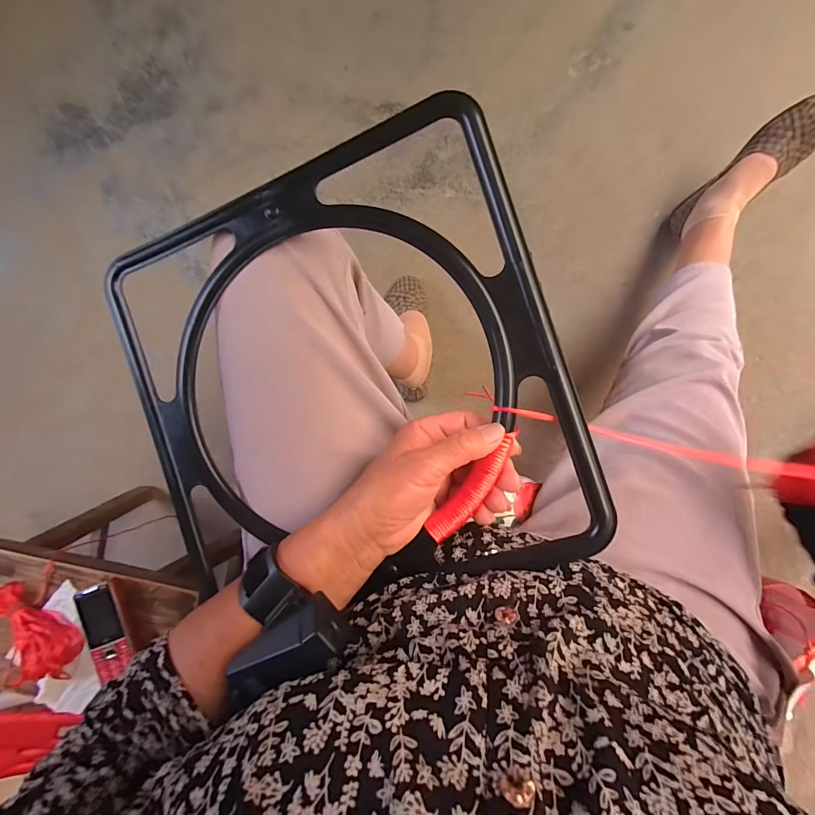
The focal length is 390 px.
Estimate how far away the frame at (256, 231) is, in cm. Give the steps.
Edges: (389, 116), (540, 571)
True span ~ 36.6 cm
Span in pixels = sqrt((540 - 389)**2 + (571 - 116)**2) = 479 px
Distance = focal length * true span / span in pixels = 390 * 36.6 / 479 = 29.8 cm
